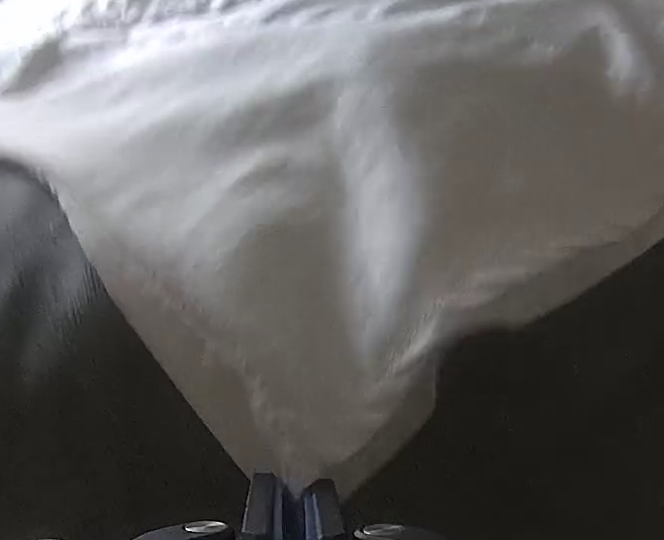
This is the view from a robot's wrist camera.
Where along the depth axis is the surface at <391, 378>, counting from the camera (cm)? 16.7 centimetres
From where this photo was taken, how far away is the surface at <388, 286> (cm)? 18.4 centimetres
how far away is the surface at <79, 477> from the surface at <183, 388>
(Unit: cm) 3.8 centimetres
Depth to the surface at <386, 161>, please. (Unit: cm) 21.4 centimetres
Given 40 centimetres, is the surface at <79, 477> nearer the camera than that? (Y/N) Y
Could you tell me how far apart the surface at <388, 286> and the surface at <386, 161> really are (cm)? 4.7 centimetres
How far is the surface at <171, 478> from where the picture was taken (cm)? 17.5 centimetres
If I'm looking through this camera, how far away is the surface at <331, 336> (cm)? 18.0 centimetres
